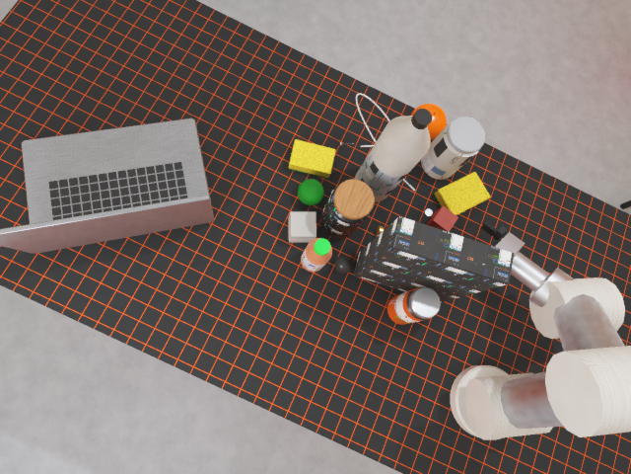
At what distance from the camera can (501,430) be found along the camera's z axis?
826 millimetres

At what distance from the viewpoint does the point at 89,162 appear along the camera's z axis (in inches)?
38.13

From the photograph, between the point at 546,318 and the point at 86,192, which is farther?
the point at 86,192

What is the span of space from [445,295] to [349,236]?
0.236m

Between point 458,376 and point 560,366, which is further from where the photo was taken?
point 458,376

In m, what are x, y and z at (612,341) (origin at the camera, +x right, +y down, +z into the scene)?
(0.435, 0.152, 0.684)

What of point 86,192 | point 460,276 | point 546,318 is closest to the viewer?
point 460,276

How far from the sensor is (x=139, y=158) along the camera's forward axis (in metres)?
0.987

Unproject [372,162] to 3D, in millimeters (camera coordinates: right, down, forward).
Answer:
(111, -146, 916)

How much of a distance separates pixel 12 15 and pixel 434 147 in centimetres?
97.5

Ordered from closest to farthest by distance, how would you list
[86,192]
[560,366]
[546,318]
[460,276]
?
[560,366]
[460,276]
[546,318]
[86,192]

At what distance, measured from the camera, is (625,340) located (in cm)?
106.4

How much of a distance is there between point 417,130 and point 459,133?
212 millimetres

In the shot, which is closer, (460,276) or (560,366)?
(560,366)

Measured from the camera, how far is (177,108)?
3.412ft

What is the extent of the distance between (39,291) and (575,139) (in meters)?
2.387

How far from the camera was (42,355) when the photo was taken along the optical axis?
5.687 feet

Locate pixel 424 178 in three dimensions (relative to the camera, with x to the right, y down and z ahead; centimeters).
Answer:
(25.4, -13.7, 108.9)

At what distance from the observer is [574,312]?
31.23 inches

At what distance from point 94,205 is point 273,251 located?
37.4 cm

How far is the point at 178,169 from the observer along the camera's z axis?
3.258 ft

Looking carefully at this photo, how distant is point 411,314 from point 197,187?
510mm

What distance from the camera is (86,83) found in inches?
40.25
